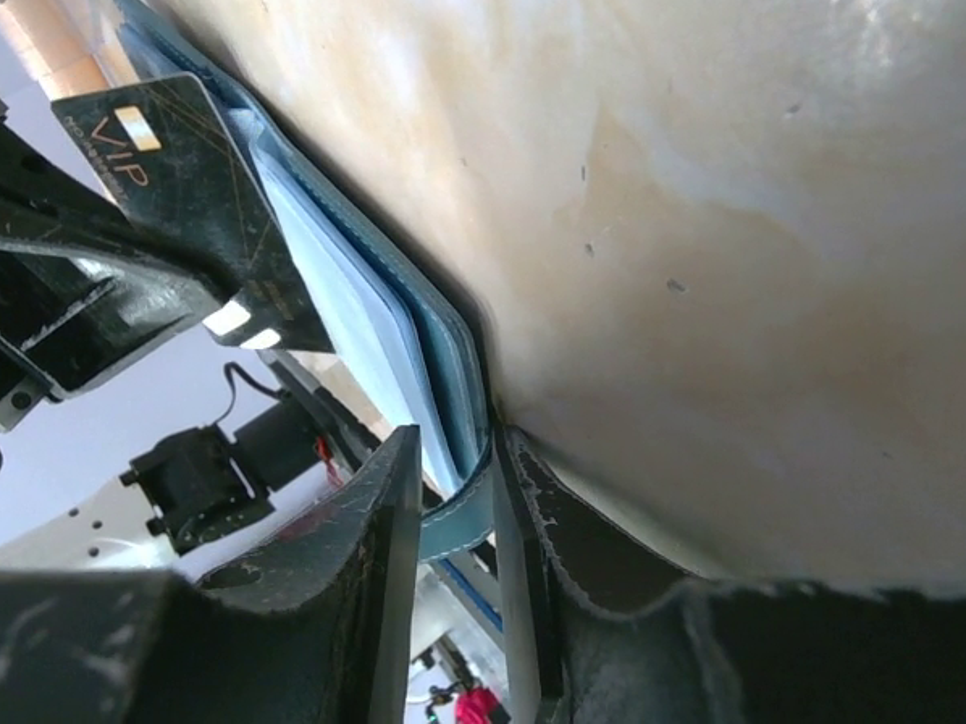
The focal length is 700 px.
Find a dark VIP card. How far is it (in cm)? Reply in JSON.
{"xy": [146, 126], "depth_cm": 16.6}
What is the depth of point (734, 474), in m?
0.08
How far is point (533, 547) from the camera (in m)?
0.09
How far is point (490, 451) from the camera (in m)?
0.15
